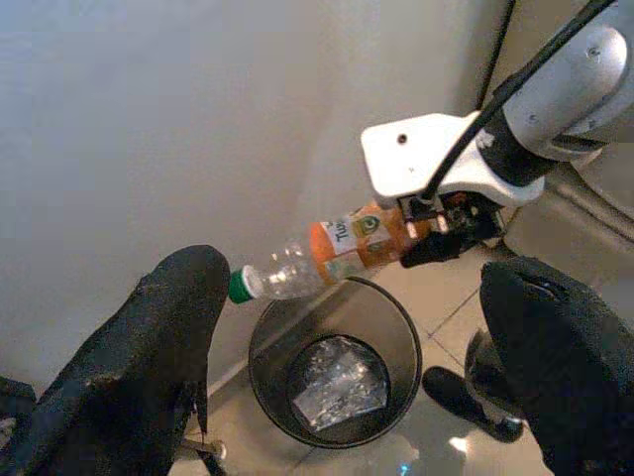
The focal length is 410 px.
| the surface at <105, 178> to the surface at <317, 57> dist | 23.2 cm |
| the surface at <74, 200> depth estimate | 32.6 cm |
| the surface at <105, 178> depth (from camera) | 33.1 cm |
